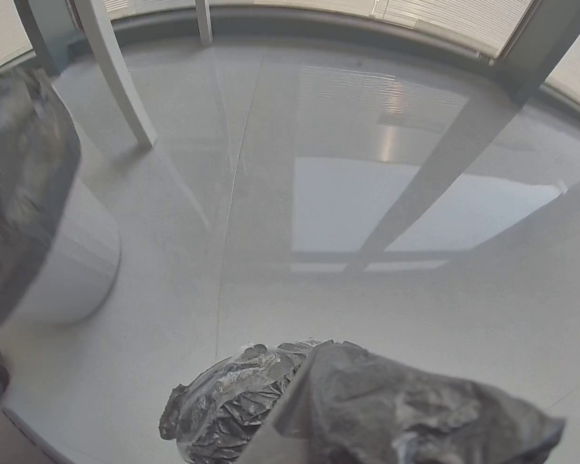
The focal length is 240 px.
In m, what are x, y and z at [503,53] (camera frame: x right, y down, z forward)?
(0.689, -0.605, 0.482)

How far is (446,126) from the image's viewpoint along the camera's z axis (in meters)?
0.43

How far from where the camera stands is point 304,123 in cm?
41.7

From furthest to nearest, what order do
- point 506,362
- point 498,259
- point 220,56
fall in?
point 220,56
point 498,259
point 506,362

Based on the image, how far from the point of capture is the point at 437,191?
0.36 meters

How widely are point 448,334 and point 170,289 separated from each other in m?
0.37

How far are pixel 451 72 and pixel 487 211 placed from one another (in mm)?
510

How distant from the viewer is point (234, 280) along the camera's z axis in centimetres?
30.6

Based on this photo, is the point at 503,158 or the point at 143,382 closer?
the point at 143,382

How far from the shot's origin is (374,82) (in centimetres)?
48.2

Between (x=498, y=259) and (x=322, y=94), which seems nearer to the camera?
(x=498, y=259)

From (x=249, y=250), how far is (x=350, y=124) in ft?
0.97

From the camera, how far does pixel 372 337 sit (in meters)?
0.27

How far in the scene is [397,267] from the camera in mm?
309

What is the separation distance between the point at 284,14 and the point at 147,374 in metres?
0.80

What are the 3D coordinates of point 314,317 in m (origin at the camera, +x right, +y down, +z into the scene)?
(0.028, 0.104, 0.286)

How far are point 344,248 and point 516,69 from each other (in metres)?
0.84

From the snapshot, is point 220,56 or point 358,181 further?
point 220,56

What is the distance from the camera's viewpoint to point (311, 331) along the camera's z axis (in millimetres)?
279

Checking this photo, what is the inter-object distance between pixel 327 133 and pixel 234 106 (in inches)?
7.53

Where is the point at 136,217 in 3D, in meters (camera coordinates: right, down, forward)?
(-0.234, -0.019, 0.343)

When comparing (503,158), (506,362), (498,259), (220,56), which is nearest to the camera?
(506,362)

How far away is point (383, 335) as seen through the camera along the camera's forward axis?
10.73 inches
